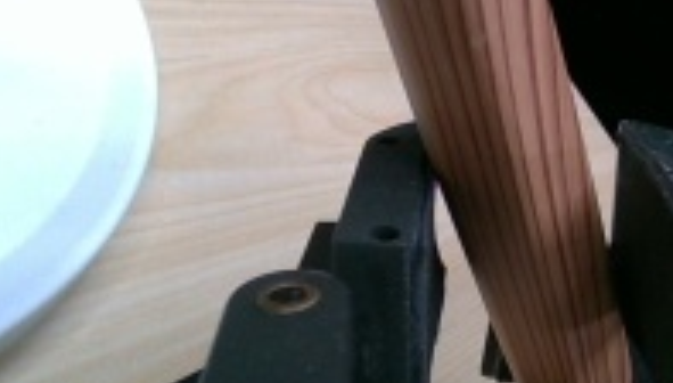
hey which is further back, the surface at (155, 220) or the surface at (596, 364)
Answer in a sentence.

Checking the surface at (155, 220) against the surface at (596, 364), the farther from the camera turns out to be the surface at (155, 220).

Depth-wise, the surface at (22, 138) or the surface at (220, 196): which comes first? Answer in a sentence.

In the comparison between the surface at (22, 138) and the surface at (220, 196), the closer to the camera is the surface at (22, 138).

What's the z-distance of the surface at (271, 124) from the camera? Roughly is fine. Answer in a sentence.

The distance from the camera to the surface at (271, 124) is 256 millimeters.

what depth is the surface at (271, 251) at
Roughly is fine. Answer in a sentence.

The surface at (271, 251) sits 226 millimeters from the camera.

If you stretched a string from the surface at (271, 251) straight to the surface at (155, 220), how long would it be? Roughly is fine. Answer in a sentence.

The vector from the surface at (271, 251) to the surface at (155, 220) has a length of 35 millimeters.

